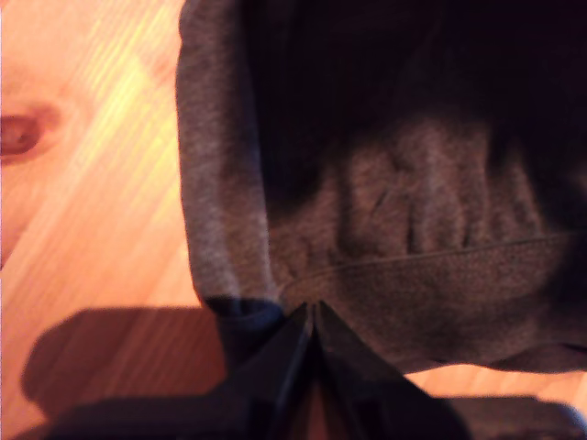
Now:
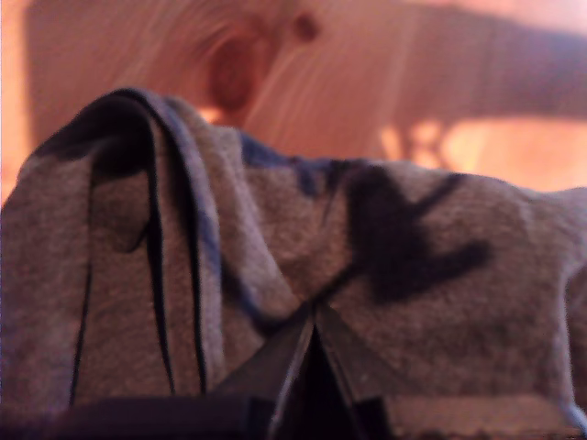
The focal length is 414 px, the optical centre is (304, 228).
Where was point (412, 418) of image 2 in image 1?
on the gripper
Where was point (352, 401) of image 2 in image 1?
on the gripper
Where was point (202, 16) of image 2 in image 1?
out of view
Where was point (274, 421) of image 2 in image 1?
on the gripper
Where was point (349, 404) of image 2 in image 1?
on the gripper
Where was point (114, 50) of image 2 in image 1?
out of view
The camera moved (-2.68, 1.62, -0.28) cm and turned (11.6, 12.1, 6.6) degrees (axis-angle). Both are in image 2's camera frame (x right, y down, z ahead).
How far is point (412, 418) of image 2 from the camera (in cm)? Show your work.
Match in image 1: it moves with the camera, so can't triangulate
Estimated depth ~ 5.4 cm
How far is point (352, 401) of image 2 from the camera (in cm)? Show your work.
Match in image 1: it moves with the camera, so can't triangulate
Estimated depth ~ 7.8 cm
